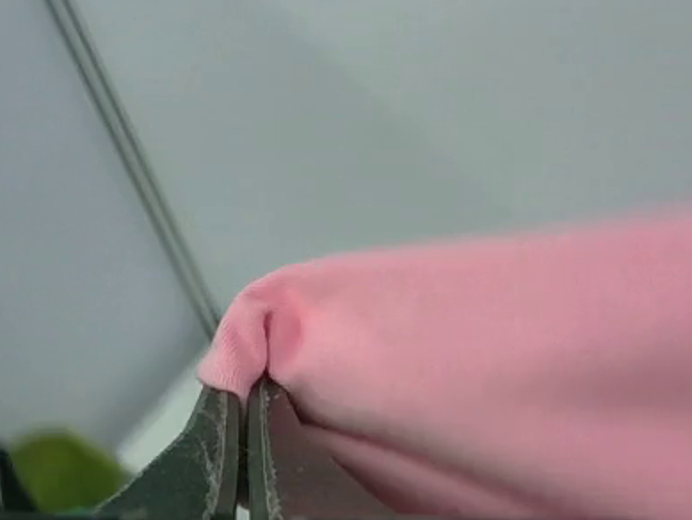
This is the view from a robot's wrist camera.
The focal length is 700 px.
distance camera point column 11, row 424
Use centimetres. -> 87.4 cm from the camera.
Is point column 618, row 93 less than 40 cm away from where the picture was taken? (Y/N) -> N
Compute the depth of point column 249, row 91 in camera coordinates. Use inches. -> The depth is 34.1 in.
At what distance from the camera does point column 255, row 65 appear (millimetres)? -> That's 840 mm.
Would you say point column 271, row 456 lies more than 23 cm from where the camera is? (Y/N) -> N
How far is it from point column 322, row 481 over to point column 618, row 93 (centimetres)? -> I'd say 65.9 cm.
